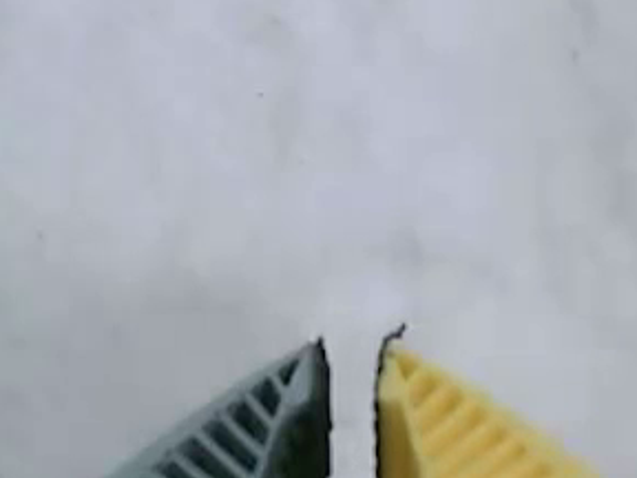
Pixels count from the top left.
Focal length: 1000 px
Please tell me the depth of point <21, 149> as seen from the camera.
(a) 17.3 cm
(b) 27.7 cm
(a)
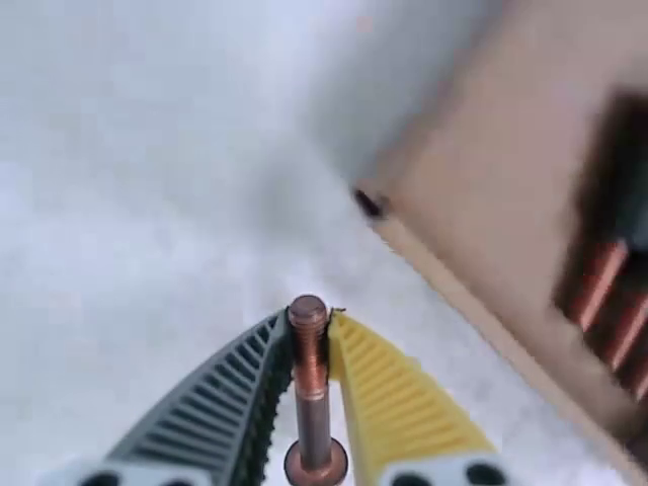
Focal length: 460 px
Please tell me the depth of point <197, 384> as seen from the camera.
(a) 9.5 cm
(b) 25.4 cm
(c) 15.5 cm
(a)
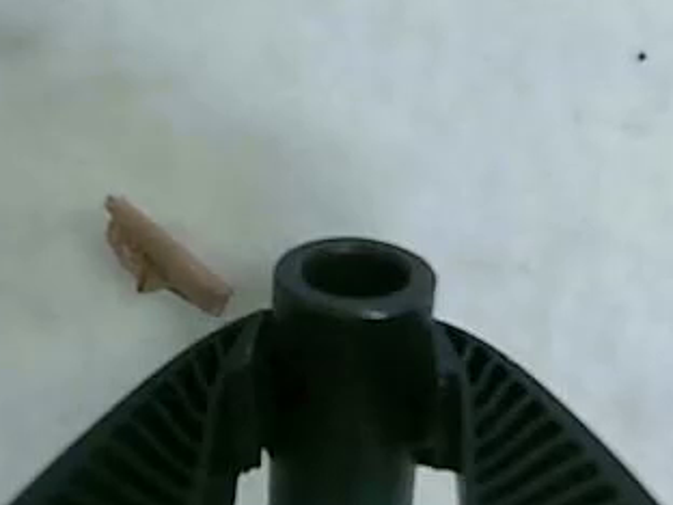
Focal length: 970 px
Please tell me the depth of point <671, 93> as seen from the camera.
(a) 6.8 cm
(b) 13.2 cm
(b)
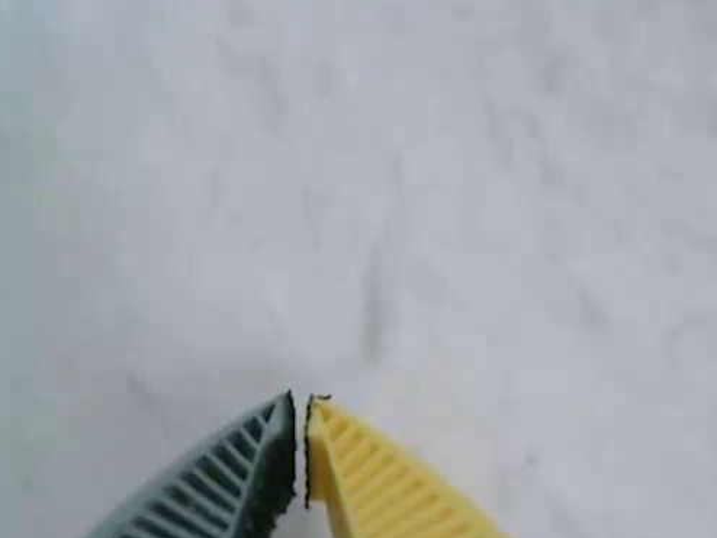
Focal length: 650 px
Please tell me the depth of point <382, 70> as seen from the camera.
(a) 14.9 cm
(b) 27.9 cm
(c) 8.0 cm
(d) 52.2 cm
(a)
